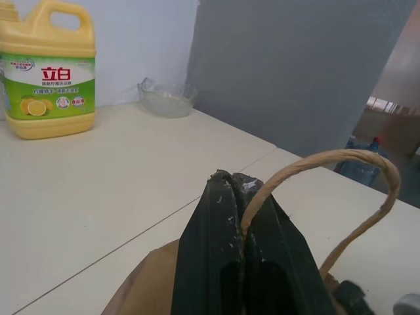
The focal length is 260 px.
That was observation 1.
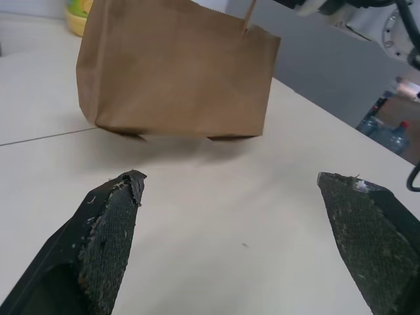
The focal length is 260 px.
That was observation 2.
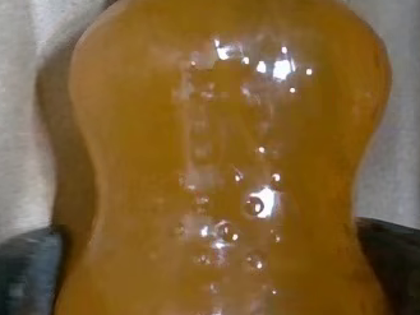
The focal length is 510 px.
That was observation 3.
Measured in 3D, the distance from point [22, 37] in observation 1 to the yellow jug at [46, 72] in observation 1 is 5.5 cm.
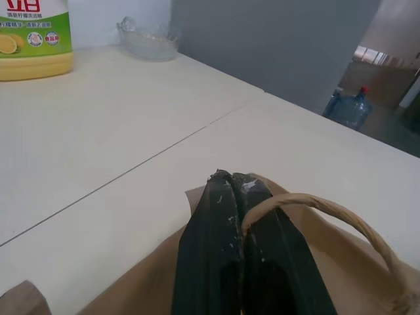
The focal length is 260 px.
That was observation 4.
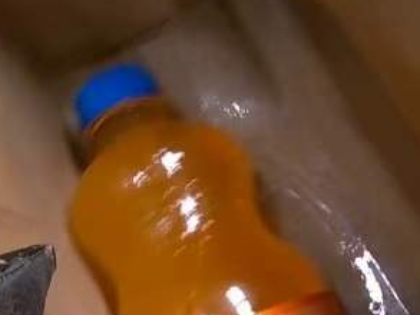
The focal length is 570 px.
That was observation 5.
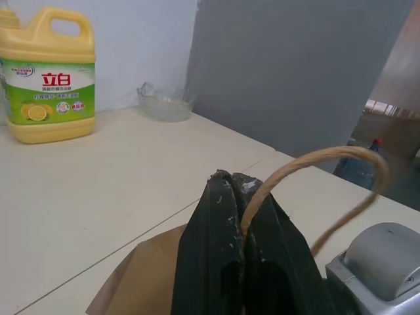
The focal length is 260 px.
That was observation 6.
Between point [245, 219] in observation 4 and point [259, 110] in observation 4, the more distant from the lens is point [259, 110] in observation 4.
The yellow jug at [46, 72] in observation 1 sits 40.8 cm from the camera.
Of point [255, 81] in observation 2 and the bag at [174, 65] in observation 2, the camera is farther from point [255, 81] in observation 2.
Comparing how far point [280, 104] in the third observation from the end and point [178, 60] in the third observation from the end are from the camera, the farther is point [178, 60] in the third observation from the end.
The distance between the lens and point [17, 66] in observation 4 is 41.3 cm.
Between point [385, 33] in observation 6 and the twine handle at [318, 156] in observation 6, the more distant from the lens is point [385, 33] in observation 6.
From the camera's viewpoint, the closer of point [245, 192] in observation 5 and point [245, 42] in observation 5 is point [245, 192] in observation 5.
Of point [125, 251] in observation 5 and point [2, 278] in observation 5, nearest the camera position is point [2, 278] in observation 5.
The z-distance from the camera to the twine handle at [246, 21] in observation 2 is 26.6 cm.
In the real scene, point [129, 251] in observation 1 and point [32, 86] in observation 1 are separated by 31.3 cm, point to point.
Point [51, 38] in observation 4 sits 42.7 cm from the camera.
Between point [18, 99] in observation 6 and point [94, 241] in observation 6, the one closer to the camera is point [94, 241] in observation 6.
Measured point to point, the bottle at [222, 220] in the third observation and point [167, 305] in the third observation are 1.5 cm apart.
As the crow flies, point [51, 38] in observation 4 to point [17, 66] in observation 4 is 7.1 cm.
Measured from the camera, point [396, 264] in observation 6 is 17.0 cm away.
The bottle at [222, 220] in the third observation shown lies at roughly 7.5 cm from the camera.
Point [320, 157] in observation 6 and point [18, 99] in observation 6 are 48.3 cm apart.
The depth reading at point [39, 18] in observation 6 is 39.5 cm.
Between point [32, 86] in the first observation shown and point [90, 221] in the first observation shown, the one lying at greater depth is point [32, 86] in the first observation shown.
